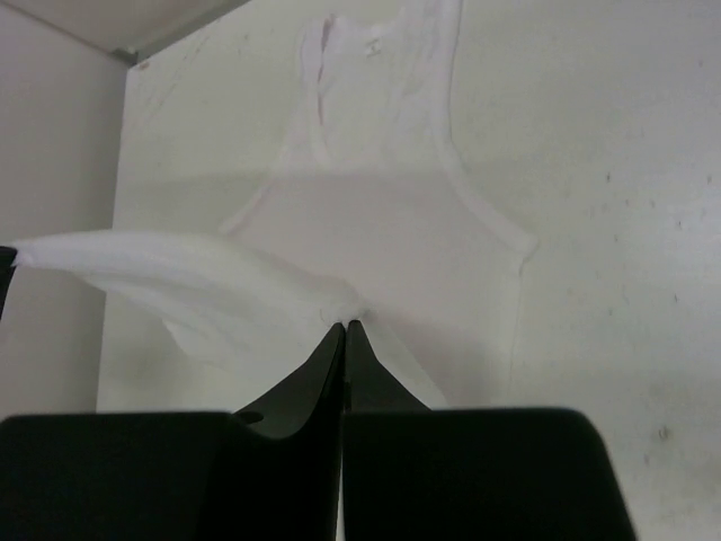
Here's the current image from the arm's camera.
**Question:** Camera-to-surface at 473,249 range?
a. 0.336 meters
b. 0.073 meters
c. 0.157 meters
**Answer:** a

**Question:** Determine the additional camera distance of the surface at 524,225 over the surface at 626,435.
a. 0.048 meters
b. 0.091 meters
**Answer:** a

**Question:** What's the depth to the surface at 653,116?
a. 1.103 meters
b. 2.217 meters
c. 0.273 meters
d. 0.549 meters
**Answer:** c

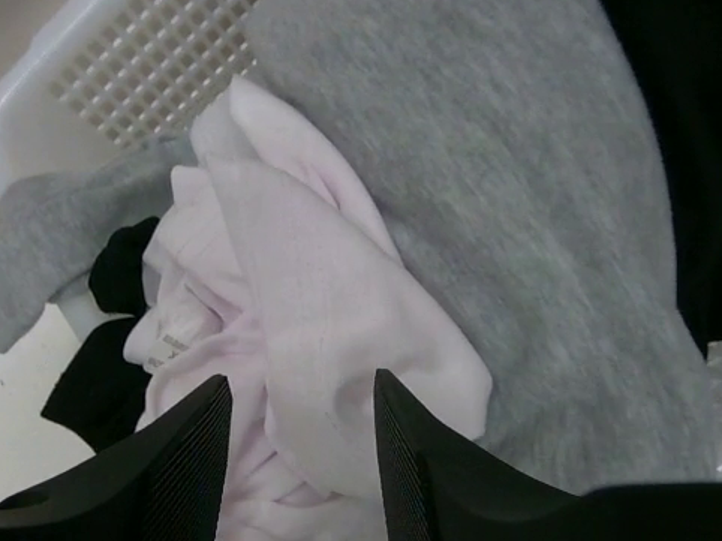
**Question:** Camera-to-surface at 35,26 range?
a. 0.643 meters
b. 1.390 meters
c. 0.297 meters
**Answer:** c

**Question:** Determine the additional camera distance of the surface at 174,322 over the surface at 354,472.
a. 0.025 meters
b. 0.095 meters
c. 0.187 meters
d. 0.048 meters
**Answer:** d

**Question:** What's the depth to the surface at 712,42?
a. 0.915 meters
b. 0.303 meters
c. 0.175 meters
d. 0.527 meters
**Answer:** c

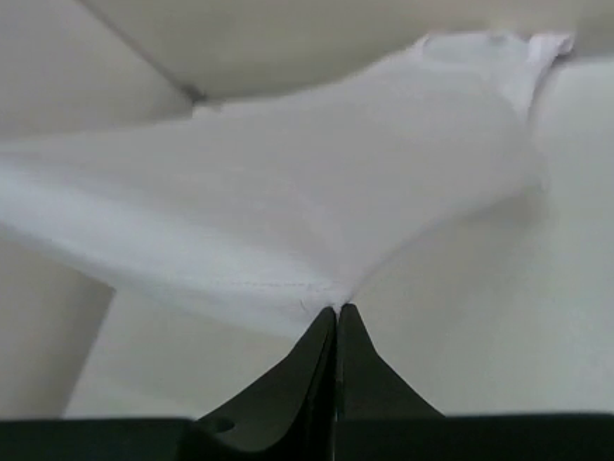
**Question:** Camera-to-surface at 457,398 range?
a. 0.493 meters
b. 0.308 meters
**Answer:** a

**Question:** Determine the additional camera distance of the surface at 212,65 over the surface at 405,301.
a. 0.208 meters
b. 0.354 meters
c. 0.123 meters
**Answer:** b

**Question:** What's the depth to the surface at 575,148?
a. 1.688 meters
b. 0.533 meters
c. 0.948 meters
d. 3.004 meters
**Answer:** b

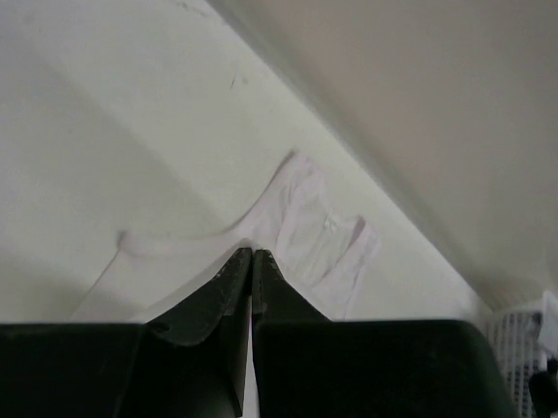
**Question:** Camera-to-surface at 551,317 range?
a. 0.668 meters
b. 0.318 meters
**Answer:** a

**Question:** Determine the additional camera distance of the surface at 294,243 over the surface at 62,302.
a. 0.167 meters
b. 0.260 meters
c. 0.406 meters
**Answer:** a

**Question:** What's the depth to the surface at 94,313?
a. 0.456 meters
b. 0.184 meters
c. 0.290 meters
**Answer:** c

